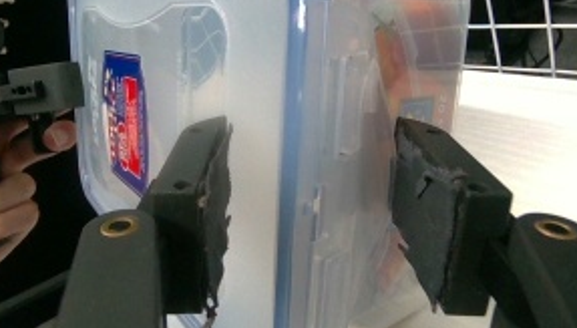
Operator: From the camera's point of view, is the point at (163, 109) or the point at (105, 29) farther away?
(a) the point at (163, 109) (b) the point at (105, 29)
Robot: (b) the point at (105, 29)
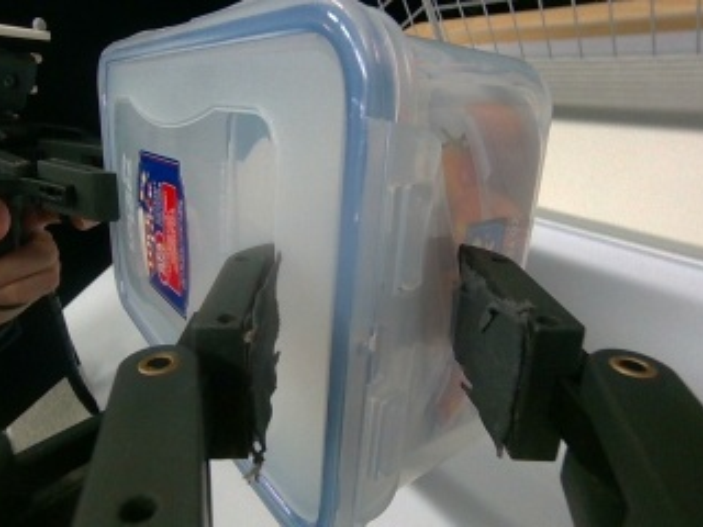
Operator: From the camera's point of view, is the point at (7, 60) or the point at (183, 262) farther away?
(a) the point at (7, 60) (b) the point at (183, 262)
Robot: (a) the point at (7, 60)
